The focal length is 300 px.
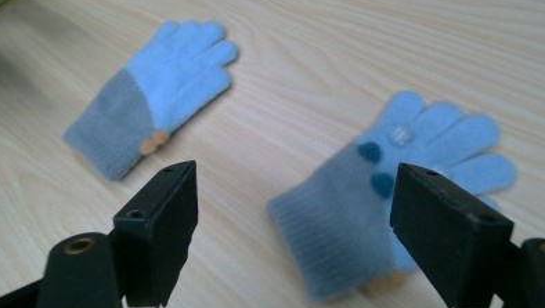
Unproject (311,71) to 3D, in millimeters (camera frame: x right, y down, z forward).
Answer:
(27, -57, 209)

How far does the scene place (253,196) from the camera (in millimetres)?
178

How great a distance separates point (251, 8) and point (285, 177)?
0.147 metres

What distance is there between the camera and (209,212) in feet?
0.583

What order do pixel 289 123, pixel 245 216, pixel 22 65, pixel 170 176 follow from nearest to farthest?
1. pixel 170 176
2. pixel 245 216
3. pixel 289 123
4. pixel 22 65

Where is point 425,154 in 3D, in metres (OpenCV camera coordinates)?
(0.083, 0.000, 0.164)

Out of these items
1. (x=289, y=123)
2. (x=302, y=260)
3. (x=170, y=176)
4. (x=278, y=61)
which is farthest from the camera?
(x=278, y=61)

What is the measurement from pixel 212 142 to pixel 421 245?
5.68 inches

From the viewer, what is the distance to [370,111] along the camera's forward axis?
19.0 centimetres

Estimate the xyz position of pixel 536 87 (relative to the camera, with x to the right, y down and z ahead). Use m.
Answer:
(0.155, -0.039, 0.181)

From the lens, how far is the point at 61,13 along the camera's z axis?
0.277 meters

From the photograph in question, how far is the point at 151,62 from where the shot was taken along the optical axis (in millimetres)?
218

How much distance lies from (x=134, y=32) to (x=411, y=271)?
10.45 inches

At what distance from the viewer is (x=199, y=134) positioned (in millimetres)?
201

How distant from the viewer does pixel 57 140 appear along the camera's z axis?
0.216m

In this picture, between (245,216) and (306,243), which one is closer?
(306,243)

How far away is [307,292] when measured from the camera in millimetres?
151

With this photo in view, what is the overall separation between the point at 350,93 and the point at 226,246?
0.405 feet

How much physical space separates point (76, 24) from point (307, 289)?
293mm

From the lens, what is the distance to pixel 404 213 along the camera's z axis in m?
0.089

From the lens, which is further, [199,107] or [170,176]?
[199,107]

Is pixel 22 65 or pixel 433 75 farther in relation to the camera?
pixel 22 65

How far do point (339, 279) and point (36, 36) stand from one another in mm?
323
